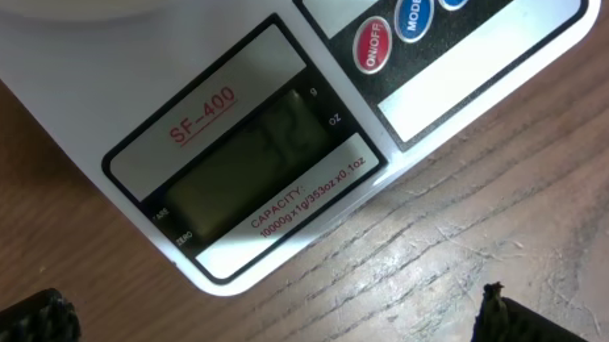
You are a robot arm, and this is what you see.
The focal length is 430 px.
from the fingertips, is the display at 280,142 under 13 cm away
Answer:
Yes
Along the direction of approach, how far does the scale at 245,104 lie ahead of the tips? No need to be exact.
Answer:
5 cm
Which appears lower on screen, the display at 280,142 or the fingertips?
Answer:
The fingertips
